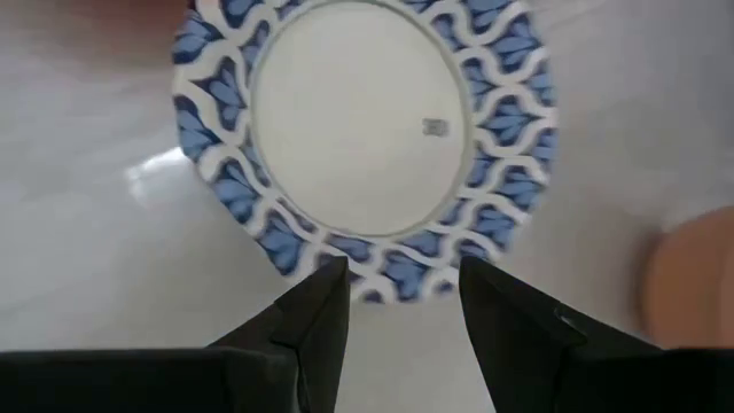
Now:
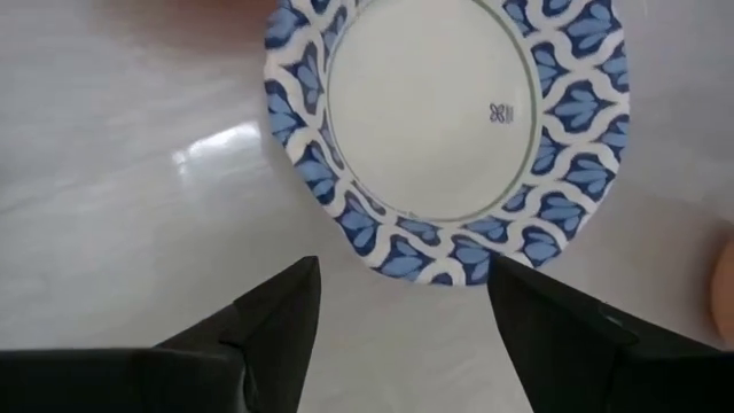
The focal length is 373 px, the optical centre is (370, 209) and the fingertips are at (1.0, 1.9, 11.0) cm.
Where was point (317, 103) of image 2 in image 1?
[236, 120]
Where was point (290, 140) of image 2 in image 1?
[202, 158]
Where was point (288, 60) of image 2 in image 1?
[197, 75]
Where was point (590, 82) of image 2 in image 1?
[516, 96]
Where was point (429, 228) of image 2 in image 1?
[361, 245]
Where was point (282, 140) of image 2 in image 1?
[193, 158]
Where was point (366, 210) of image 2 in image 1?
[291, 228]
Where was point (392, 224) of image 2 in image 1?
[320, 241]
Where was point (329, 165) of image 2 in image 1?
[250, 183]
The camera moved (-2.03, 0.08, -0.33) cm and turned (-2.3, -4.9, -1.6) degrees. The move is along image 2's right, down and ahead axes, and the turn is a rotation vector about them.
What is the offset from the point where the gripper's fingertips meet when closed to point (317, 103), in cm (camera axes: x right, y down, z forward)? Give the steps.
In image 1: (236, 120)
Lens distortion: small
Corrected for the turn = (236, 120) rotated by (2.3, 4.9, 1.6) degrees = (273, 103)
Disparity in x = 273 - 317 = -44 px
Pixels from centre = 273 - 370 = -97 px
Depth = (focal length * move right - pixels from centre * move ahead) / disparity = (373 * (-2.03) - (-97) * (-0.33)) / (-44) = (-757.19 - 32.01) / (-44) = -789.2 / (-44) = 17.9 cm
Right of the camera = (x - centre x) * depth / focal length = (317 - 370) * 17.9 / 373 = -2.5 cm
Down from the camera = (y - centre y) * depth / focal length = (103 - 209) * 17.9 / 373 = -5.1 cm
Offset = (right, down, depth) - fingertips = (-2.5, -5.1, 17.9) - (1.0, 1.9, 11.0) = (-3.5, -7.0, 6.9) cm
Is that point where the fingertips would close? no
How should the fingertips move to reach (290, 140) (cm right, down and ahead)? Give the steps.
In image 1: (202, 158)
Lens distortion: small
Corrected for the turn = (202, 158) rotated by (2.3, 4.9, 1.6) degrees = (240, 141)
Disparity in x = 240 - 290 = -50 px
Pixels from centre = 240 - 370 = -130 px
Depth = (focal length * move right - pixels from centre * move ahead) / disparity = (373 * (-2.03) - (-130) * (-0.33)) / (-50) = (-757.19 - 42.9) / (-50) = -800.09 / (-50) = 16.0 cm
Right of the camera = (x - centre x) * depth / focal length = (290 - 370) * 16.0 / 373 = -3.4 cm
Down from the camera = (y - centre y) * depth / focal length = (140 - 209) * 16.0 / 373 = -3.0 cm
Offset = (right, down, depth) - fingertips = (-3.4, -3.0, 16.0) - (1.0, 1.9, 11.0) = (-4.4, -4.9, 5.0) cm
Is that point where the fingertips would close? no
